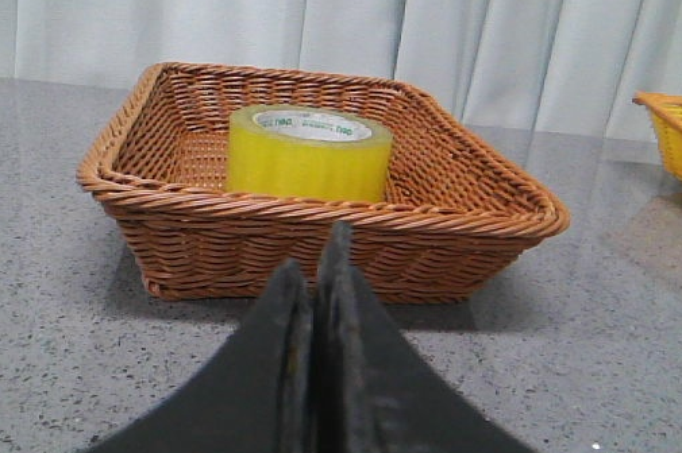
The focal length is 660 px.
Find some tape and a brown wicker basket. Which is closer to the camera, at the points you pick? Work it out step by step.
Tape: pixel (289, 151), depth ≈ 39.8 cm
Brown wicker basket: pixel (461, 212), depth ≈ 31.2 cm
Depths: 31.2 < 39.8
Closer: brown wicker basket
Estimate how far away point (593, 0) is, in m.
0.790
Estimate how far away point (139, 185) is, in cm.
28.8
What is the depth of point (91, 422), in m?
0.245
